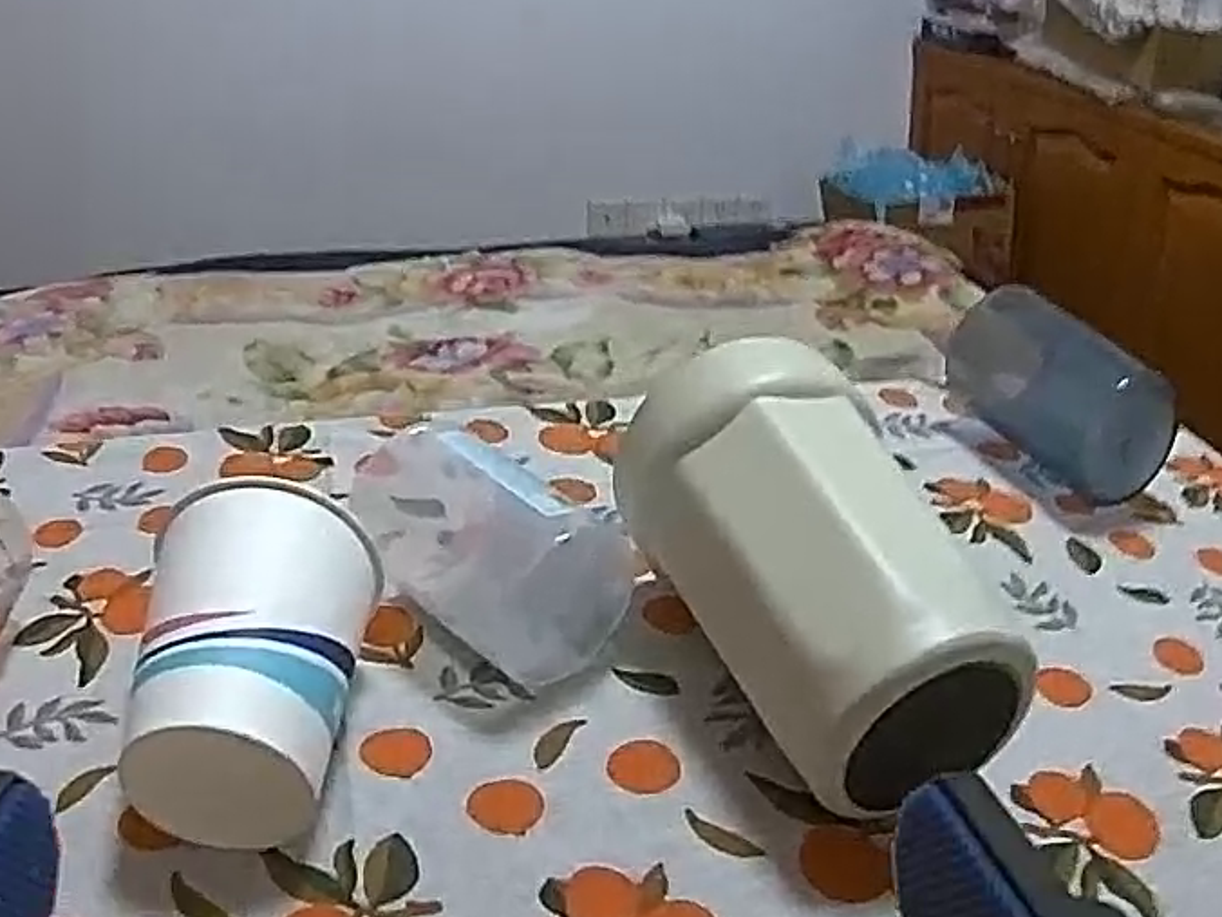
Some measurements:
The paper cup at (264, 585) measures 5 cm across.
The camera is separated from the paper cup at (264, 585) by 28 cm.
